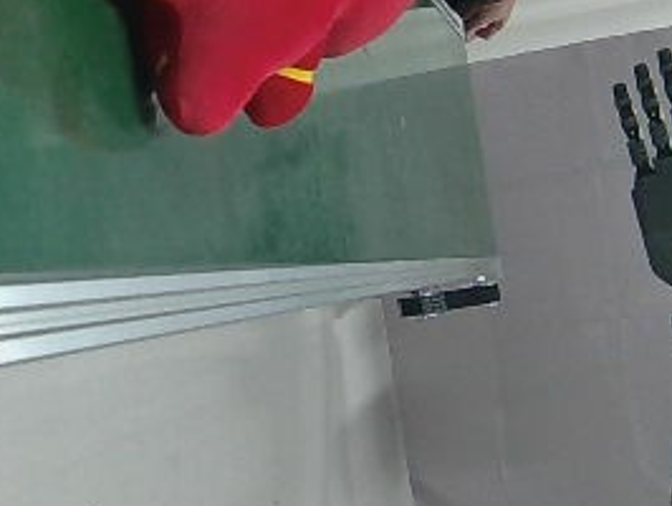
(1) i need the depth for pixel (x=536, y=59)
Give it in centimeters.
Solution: Roughly 161.8 centimeters from the viewpoint.
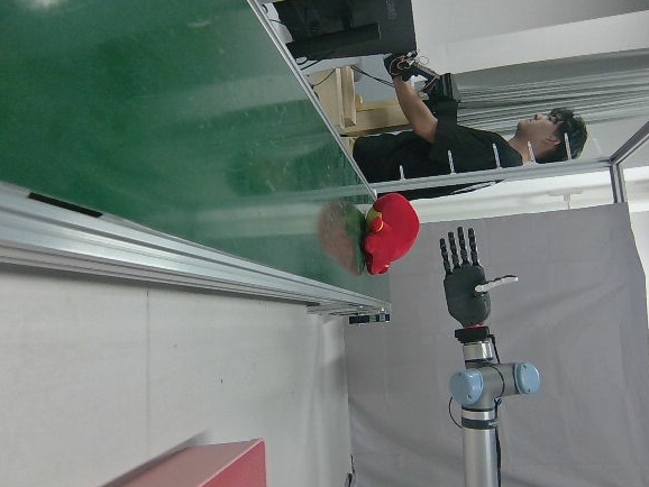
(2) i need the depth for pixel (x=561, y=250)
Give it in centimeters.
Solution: Roughly 162.2 centimeters from the viewpoint.
